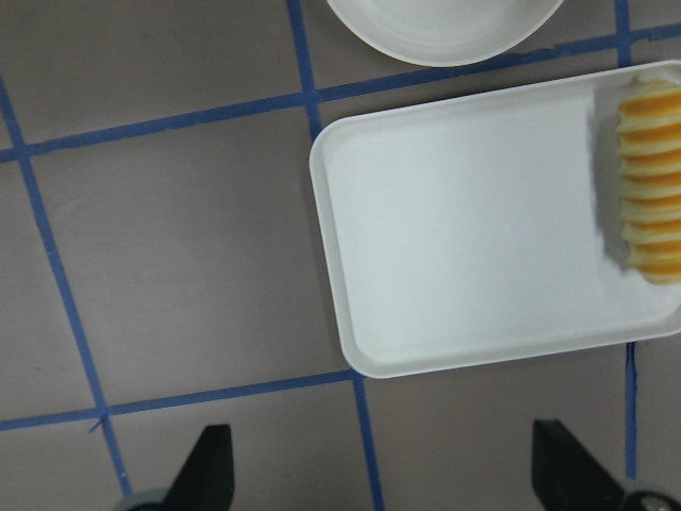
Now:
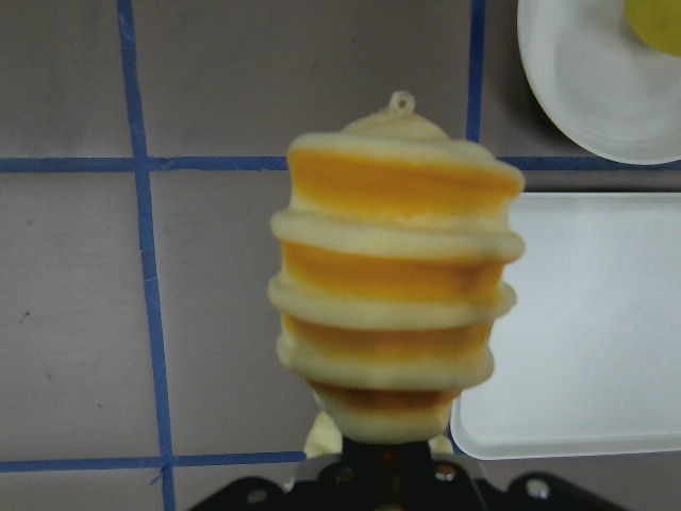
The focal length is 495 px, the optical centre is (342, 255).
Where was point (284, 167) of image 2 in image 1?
[142, 132]
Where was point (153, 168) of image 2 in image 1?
[31, 154]
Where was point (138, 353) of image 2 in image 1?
[57, 318]
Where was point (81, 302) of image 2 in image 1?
[1, 280]
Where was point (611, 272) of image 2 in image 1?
[474, 179]
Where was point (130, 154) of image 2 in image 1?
[10, 145]
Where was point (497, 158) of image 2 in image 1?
[333, 87]
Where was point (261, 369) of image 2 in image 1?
[164, 320]
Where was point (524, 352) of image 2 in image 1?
[404, 272]
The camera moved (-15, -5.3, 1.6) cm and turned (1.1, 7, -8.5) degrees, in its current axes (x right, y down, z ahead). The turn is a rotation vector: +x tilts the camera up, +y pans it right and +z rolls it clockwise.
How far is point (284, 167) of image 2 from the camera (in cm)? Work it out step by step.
In image 1: (142, 132)
Lens distortion: small
With the camera's turn undone = (142, 132) rotated by (-1.1, -7, 8.5) degrees = (91, 101)
Shift in x = 91 − 284 = -193 px
Pixels from centre = 91 − 342 = -251 px
Depth = (focal length × move right − pixels from centre × move ahead) ÷ shift = (495 × (-15) − (-251) × 1.6) ÷ (-193) = (-7425 − (-401.6)) ÷ (-193) = -7023.4 ÷ (-193) = 36.4 cm
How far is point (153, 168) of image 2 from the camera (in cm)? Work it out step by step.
In image 1: (31, 154)
Lens distortion: small
With the camera's turn undone = (31, 154) rotated by (-1.1, -7, 8.5) degrees = (-39, 102)
Shift in x = -39 − 153 = -192 px
Pixels from centre = -39 − 342 = -381 px
Depth = (focal length × move right − pixels from centre × move ahead) ÷ shift = (495 × (-15) − (-381) × 1.6) ÷ (-192) = (-7425 − (-609.6)) ÷ (-192) = -6815.4 ÷ (-192) = 35.5 cm
